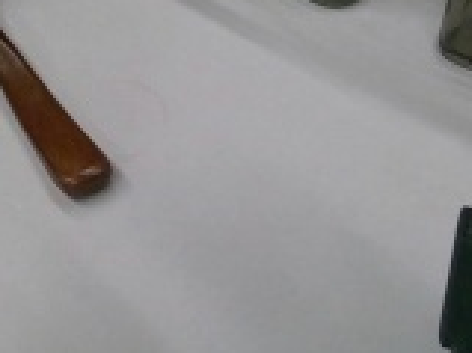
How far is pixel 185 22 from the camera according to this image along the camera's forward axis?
0.772 ft

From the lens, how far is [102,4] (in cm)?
24.5

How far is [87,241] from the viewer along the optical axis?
0.17 metres

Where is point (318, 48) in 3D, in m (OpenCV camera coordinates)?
(0.027, -0.042, 0.222)

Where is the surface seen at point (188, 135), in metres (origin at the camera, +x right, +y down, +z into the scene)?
(-0.015, -0.012, 0.195)

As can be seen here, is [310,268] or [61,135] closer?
[310,268]

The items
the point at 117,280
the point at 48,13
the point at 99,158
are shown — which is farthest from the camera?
the point at 48,13

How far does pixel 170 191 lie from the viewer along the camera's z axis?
0.18 m

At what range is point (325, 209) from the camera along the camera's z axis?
0.17 meters

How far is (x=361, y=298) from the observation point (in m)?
0.16

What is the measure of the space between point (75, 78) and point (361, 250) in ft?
0.36

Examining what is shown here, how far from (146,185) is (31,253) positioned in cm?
3.7

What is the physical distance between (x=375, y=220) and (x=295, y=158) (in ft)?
0.10

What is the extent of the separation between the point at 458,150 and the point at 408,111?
0.064 ft

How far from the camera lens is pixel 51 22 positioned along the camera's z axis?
0.24m

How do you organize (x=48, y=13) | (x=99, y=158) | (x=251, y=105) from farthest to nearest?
(x=48, y=13), (x=251, y=105), (x=99, y=158)

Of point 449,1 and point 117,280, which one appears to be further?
point 449,1

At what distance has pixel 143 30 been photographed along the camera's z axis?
232 millimetres

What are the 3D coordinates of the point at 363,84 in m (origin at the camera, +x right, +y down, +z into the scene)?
(0.039, -0.028, 0.208)

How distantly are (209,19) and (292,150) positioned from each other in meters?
0.07

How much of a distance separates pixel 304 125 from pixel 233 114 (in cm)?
2.2

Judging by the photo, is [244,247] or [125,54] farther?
[125,54]

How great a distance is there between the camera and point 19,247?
16.6 cm
